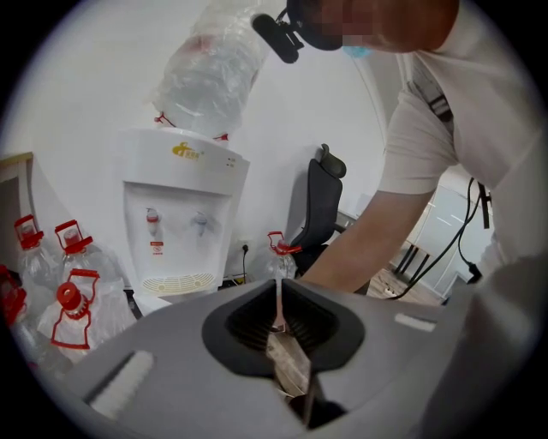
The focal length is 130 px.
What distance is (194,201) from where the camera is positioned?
26.8cm

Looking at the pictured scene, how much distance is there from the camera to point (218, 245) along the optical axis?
1.199 feet

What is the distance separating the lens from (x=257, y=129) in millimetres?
538

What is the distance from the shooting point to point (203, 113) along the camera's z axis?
9.32 inches

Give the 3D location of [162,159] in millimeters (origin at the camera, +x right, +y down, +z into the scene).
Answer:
(-211, -110, 182)

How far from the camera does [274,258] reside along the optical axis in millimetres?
636

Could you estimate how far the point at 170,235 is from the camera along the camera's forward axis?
273 mm

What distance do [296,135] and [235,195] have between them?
606 millimetres

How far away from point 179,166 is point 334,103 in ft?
3.669

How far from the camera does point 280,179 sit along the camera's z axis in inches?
29.29

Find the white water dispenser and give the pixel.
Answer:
[185, 214]

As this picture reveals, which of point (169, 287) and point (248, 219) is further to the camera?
point (248, 219)

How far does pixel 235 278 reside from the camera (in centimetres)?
82.2

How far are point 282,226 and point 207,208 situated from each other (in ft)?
2.168

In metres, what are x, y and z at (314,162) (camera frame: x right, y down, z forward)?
(0.234, -0.329, 0.715)

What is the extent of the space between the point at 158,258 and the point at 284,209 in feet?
2.379

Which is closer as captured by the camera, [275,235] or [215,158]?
[215,158]

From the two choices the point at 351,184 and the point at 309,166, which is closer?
the point at 309,166
